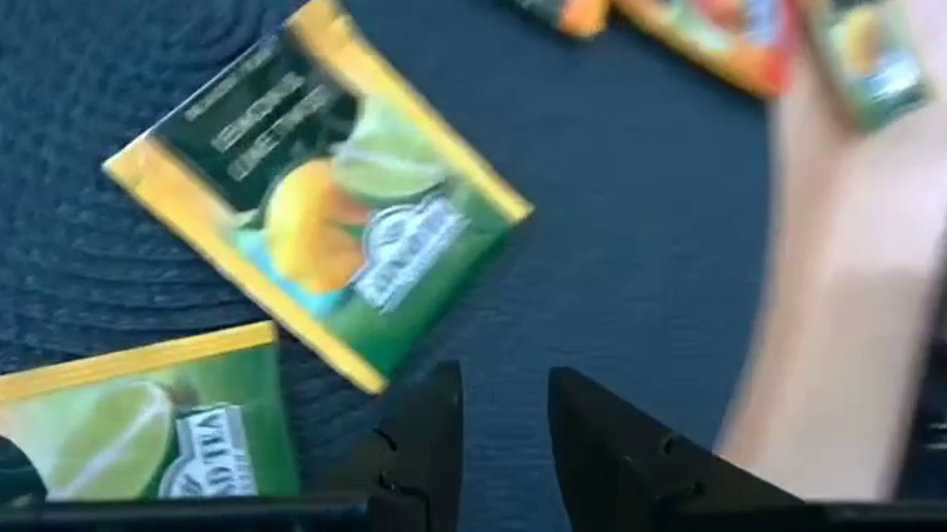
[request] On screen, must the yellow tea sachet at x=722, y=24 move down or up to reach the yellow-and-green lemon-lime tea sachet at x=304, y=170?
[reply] Down
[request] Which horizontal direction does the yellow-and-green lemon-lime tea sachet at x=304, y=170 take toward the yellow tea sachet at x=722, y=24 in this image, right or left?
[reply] Right
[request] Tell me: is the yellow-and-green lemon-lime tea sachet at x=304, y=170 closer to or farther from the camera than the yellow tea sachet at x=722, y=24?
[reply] Closer
